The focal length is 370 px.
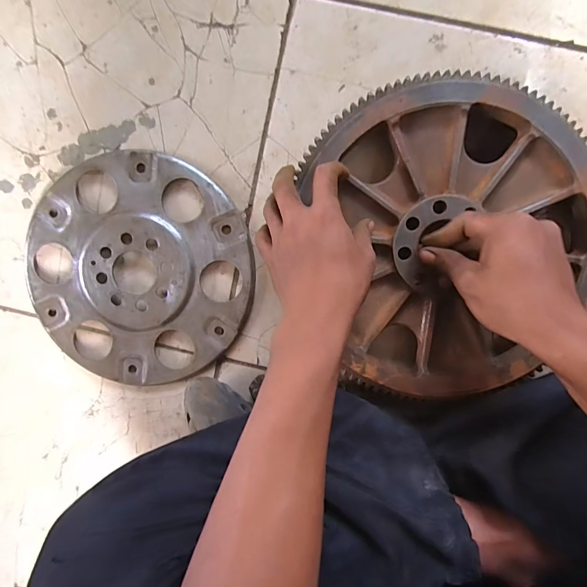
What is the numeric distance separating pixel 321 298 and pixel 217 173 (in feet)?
0.707

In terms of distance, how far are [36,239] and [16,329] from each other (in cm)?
11.2

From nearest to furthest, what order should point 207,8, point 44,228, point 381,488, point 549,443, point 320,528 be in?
1. point 320,528
2. point 549,443
3. point 381,488
4. point 207,8
5. point 44,228

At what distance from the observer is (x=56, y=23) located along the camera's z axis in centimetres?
39.2

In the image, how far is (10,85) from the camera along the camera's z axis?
1.315 feet

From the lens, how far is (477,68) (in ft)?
1.239

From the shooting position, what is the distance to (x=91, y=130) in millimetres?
408

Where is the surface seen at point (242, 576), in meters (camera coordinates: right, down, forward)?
(-0.031, 0.171, 0.222)

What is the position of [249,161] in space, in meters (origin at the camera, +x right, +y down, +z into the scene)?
(-0.049, -0.146, 0.405)

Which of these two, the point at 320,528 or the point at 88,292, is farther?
the point at 88,292

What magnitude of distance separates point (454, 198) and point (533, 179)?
0.267ft

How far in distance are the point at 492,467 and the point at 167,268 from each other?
1.228ft

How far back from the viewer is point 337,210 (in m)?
0.299

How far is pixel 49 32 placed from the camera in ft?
1.291

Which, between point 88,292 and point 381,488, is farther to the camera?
point 88,292

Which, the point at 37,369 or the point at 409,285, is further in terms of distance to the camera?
the point at 37,369

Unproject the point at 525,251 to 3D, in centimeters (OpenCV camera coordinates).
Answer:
(17.1, -3.1, 27.1)

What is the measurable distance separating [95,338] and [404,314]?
361 millimetres

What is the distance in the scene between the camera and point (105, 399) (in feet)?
1.493

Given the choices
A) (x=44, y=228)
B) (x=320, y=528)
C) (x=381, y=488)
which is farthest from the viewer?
(x=44, y=228)

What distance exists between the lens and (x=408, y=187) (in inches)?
14.29

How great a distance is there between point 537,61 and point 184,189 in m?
0.392

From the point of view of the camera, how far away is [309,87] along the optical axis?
391 mm
